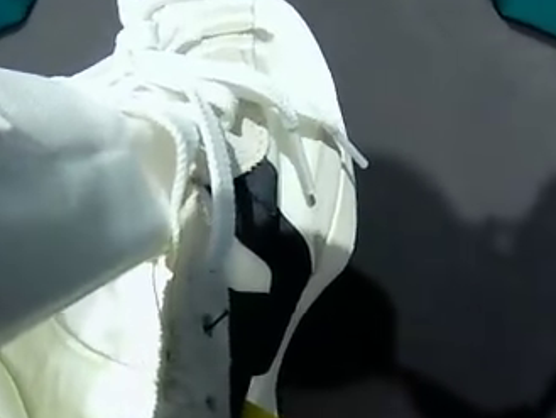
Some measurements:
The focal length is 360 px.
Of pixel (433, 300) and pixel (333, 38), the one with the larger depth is pixel (333, 38).
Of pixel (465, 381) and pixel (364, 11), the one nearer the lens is pixel (465, 381).
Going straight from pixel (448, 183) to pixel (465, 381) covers 4.3 inches.
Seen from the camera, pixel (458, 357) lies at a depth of 6.6 inches.
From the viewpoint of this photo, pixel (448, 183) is 7.4 inches away.
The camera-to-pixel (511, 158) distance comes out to 7.4 inches.
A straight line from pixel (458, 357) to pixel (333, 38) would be 8.0 inches long.
